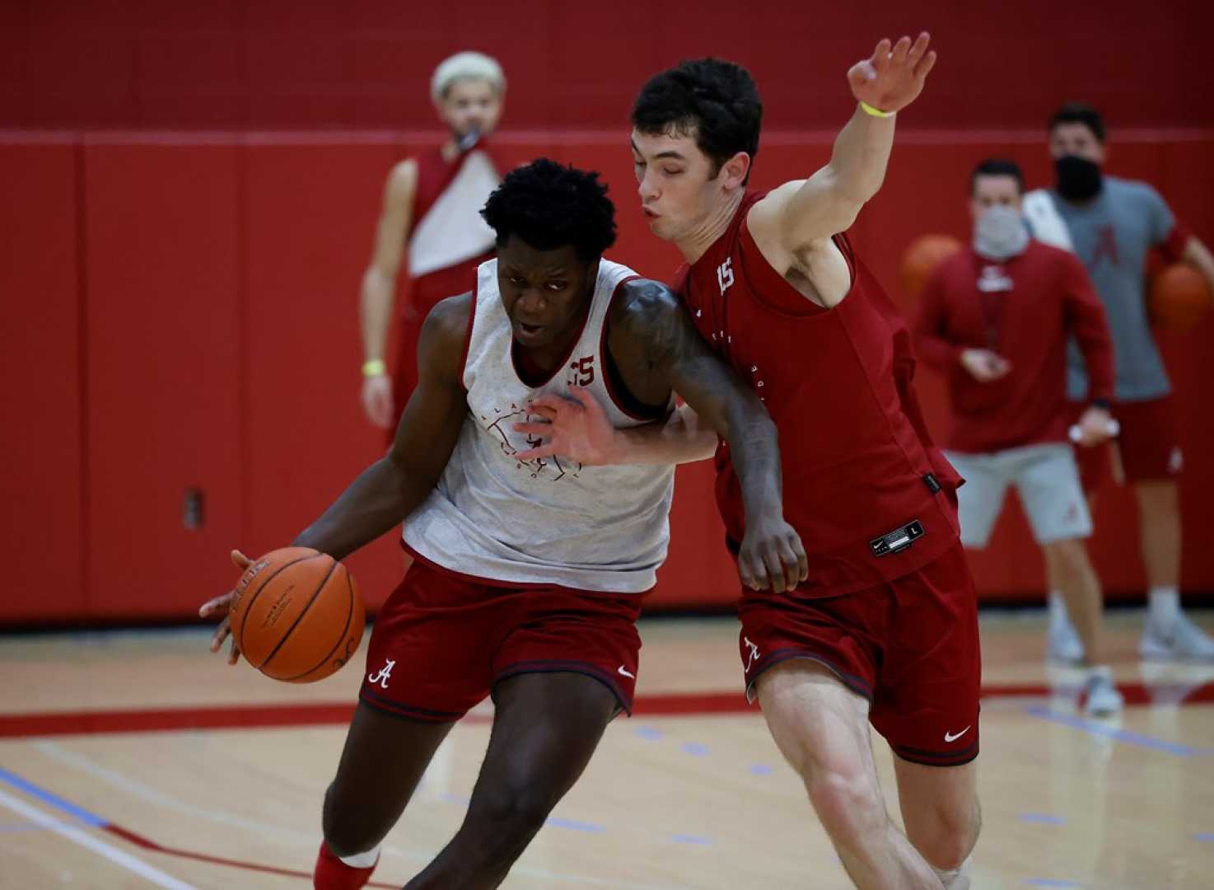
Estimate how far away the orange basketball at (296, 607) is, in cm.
768.4
